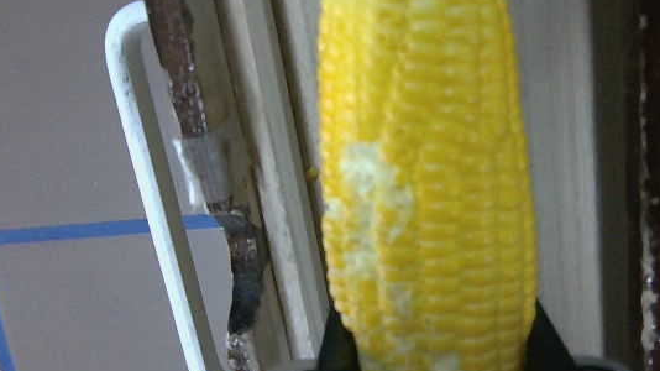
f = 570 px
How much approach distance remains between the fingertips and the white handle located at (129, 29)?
4.5 cm
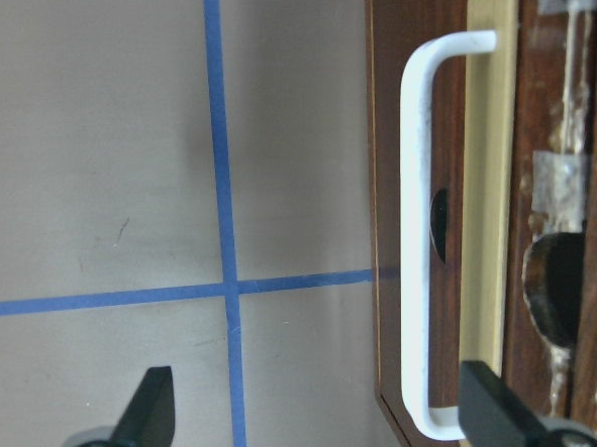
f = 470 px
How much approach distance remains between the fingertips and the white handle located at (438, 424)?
3.6 cm
